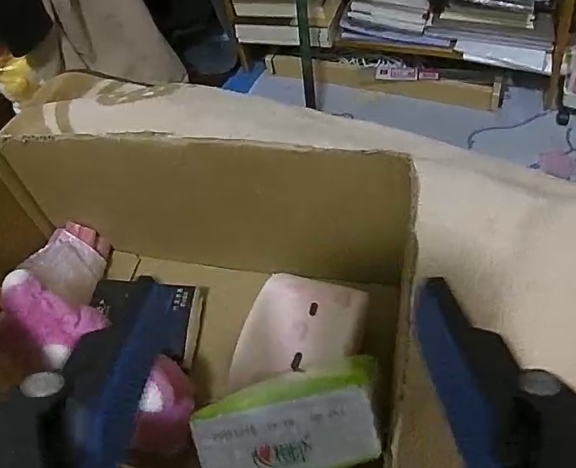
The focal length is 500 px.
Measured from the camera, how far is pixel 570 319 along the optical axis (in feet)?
0.841

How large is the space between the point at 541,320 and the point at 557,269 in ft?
0.125

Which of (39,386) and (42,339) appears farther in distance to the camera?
(42,339)

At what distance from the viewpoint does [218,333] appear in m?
0.288

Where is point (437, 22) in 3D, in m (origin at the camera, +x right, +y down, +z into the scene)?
(0.287, -0.395, 0.857)

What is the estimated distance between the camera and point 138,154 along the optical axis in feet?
0.782

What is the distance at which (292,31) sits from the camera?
36.78 inches

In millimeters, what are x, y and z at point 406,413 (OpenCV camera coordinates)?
(61, 96, 246)

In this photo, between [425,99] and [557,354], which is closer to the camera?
[557,354]

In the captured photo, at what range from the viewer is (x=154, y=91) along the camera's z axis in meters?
0.470

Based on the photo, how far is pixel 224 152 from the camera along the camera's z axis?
0.734 feet

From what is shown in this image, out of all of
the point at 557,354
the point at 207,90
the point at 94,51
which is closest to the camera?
the point at 557,354

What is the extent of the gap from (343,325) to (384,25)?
81.1 cm

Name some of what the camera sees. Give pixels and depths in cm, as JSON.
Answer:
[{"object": "green tissue pack", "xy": [293, 438], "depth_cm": 13.6}, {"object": "pink plush", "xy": [42, 316], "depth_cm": 21.5}, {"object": "pink roll cushion", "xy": [300, 325], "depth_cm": 22.2}, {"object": "box", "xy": [212, 180], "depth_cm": 24.1}]

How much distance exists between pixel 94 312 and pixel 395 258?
0.515 ft

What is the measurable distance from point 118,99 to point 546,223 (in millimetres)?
395

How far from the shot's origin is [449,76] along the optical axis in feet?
3.010

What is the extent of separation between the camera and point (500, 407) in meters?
0.070
